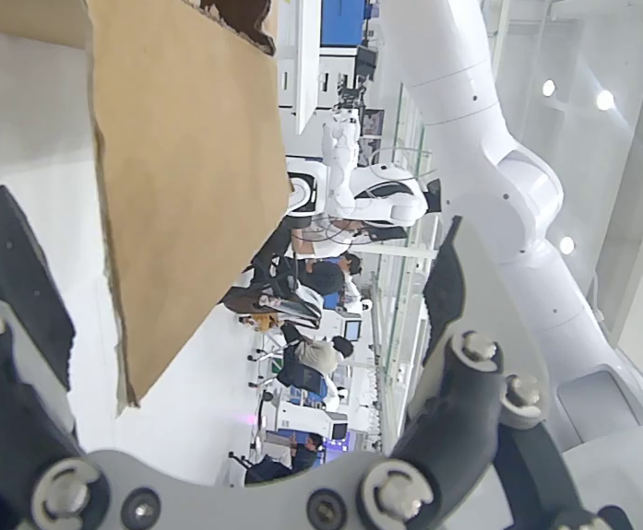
For point 41,115 and point 458,5, which is farther from the camera?
=> Point 458,5
Figure out the depth difference between point 388,176 and the closer point 618,466
=> 1635 millimetres
Distance of point 447,14 from the lens?
=> 436 millimetres
What's the camera's distance to point 80,198?
=> 364 millimetres
How far off is point 602,19 from whoever took this picture?
=> 6435 millimetres
